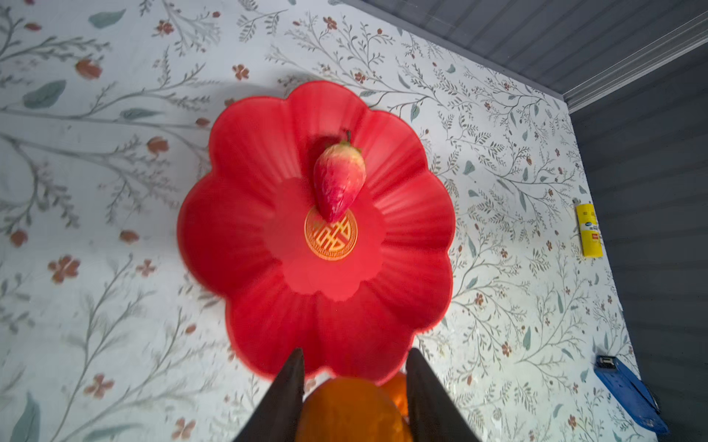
Which would be more likely to stick out past the edges of a small coaster if placed on it, the red-yellow pointed fruit at (340, 171) or the red flower-shaped fruit bowl at (337, 289)?
=> the red flower-shaped fruit bowl
When sorting by increasing size, is it an error if the red flower-shaped fruit bowl at (337, 289) comes earlier than the red-yellow pointed fruit at (340, 171)?
=> yes
